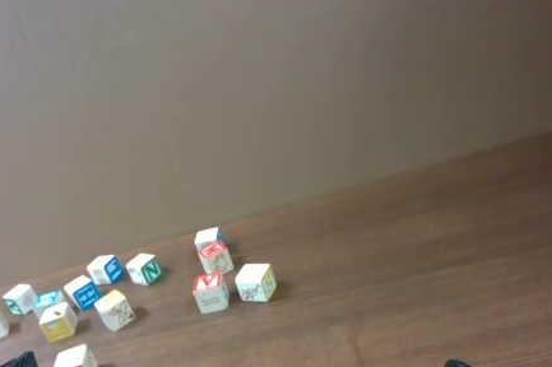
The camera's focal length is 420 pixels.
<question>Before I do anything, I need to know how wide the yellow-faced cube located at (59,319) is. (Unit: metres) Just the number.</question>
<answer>0.039</answer>
